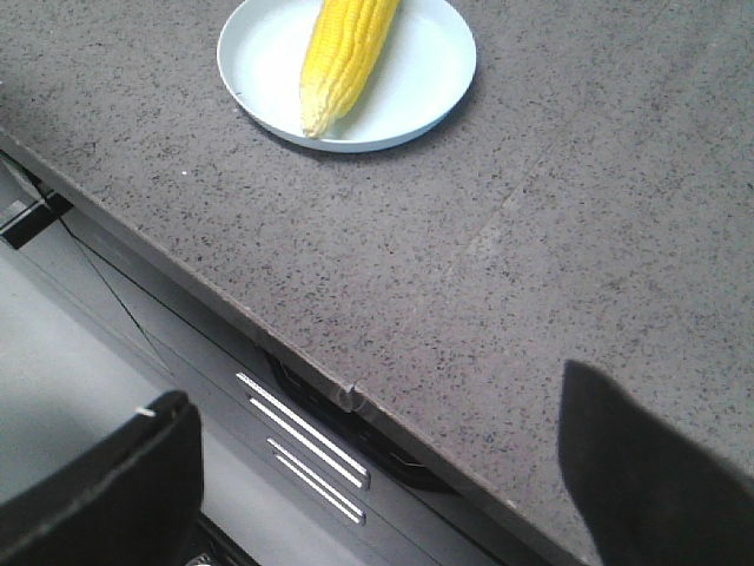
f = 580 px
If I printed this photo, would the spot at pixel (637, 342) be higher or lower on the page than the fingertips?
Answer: Higher.
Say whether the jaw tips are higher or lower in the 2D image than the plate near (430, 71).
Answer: Lower.
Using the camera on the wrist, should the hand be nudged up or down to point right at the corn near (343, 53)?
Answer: Up.
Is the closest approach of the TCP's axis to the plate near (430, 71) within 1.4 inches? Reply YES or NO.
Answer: NO.
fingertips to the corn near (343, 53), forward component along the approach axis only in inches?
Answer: 12.0 inches.
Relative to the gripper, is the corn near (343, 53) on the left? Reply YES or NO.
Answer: YES.
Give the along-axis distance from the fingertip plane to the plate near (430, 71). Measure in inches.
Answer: 14.1 inches.
